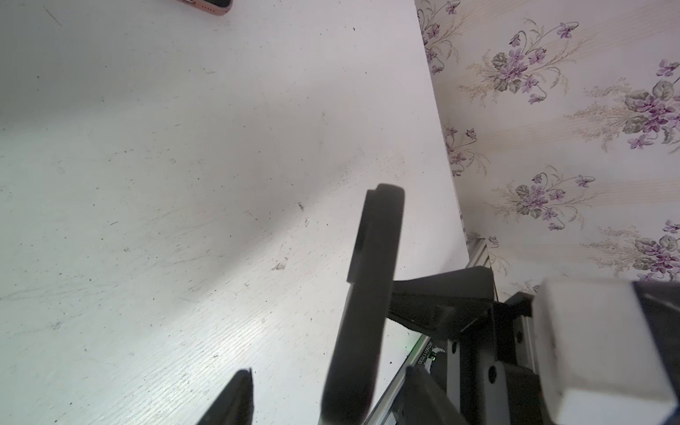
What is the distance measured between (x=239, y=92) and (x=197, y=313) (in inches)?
7.17

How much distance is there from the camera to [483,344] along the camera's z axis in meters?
0.175

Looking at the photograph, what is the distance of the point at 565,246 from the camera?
1.953 feet

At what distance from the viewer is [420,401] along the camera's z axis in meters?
0.086

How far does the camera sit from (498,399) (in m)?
0.136

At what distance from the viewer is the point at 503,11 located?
502 mm

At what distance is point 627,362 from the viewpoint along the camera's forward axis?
70 mm

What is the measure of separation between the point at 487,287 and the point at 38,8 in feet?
0.994

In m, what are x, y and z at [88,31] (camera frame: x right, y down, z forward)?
(-0.166, -0.112, 0.192)

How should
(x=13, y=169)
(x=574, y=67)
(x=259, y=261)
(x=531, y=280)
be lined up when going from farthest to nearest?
(x=531, y=280) → (x=574, y=67) → (x=259, y=261) → (x=13, y=169)

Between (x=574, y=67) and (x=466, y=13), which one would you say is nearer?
(x=574, y=67)

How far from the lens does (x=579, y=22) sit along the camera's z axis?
45.4 cm

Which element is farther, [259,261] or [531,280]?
[531,280]

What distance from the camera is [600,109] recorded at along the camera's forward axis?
48.1 centimetres

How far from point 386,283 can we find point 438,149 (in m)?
0.486

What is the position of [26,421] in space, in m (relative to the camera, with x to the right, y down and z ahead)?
(-0.182, 0.113, 0.166)

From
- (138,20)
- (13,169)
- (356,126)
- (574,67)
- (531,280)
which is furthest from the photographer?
(531,280)

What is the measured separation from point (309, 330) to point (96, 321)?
7.35 inches

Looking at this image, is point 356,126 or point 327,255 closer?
point 327,255

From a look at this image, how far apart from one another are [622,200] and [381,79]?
17.80 inches

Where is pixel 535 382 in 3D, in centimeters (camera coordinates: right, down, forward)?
(8.5, 6.9, 13.2)

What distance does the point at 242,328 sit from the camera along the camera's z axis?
0.262m

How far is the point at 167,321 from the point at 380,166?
0.301 m
